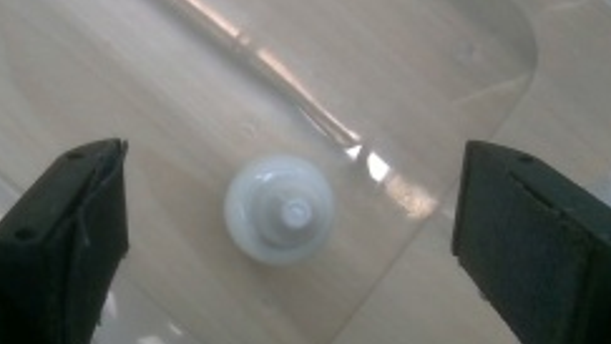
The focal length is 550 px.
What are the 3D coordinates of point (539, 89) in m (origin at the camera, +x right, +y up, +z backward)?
(0.091, 0.033, -0.226)

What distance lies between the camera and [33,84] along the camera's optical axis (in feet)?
0.631

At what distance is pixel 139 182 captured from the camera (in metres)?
0.198

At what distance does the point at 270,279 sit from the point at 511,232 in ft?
0.415

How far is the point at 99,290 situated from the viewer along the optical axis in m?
0.086

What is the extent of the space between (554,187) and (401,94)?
133 millimetres

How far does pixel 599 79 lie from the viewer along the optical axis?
23.0 centimetres

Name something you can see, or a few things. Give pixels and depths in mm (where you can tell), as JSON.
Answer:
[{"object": "clear box floor", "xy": [86, 51]}, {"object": "small round white cap", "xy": [280, 209], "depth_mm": 204}]

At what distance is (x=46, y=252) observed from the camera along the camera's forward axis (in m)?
0.065

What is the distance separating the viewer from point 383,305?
21.2 cm

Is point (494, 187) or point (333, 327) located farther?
point (333, 327)

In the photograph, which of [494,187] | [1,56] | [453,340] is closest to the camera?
[494,187]

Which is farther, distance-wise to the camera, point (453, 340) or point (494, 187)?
point (453, 340)

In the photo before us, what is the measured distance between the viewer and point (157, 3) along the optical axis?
0.201 m

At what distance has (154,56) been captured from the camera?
20.0 cm

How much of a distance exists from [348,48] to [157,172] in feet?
0.286

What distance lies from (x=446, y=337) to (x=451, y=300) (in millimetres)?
14

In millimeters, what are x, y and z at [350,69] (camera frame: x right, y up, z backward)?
(17, 40, -213)
